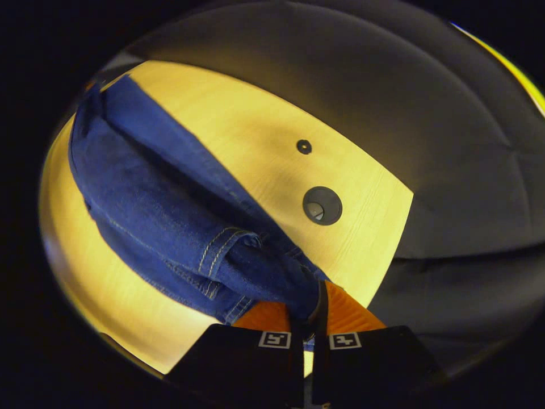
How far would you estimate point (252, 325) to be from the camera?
0.079m

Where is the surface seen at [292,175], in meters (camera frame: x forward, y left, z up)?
(0.230, -0.025, 0.042)

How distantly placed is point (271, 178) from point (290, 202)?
0.043 meters

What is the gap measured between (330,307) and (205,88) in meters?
0.409

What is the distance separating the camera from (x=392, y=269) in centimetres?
40.7

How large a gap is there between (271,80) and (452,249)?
0.520m

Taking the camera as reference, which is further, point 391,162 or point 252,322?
point 391,162

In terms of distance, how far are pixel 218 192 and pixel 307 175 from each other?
0.116 m

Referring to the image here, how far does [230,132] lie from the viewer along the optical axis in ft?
0.777

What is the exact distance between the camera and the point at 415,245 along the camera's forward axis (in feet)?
1.047

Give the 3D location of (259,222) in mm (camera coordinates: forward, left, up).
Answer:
(201, 15, -22)

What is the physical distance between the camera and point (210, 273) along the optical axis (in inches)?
5.00

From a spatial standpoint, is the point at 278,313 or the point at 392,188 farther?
the point at 392,188

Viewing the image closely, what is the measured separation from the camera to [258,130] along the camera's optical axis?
0.245 m

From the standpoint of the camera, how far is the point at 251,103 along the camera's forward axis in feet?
0.867

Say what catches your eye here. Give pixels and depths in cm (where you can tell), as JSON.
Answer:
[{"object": "large grommet", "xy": [322, 205], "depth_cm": 22.2}, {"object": "table", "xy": [261, 119], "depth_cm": 25.4}, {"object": "jeans", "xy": [136, 187]}]

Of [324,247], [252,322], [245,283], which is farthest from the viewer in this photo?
[324,247]

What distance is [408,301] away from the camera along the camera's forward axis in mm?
310
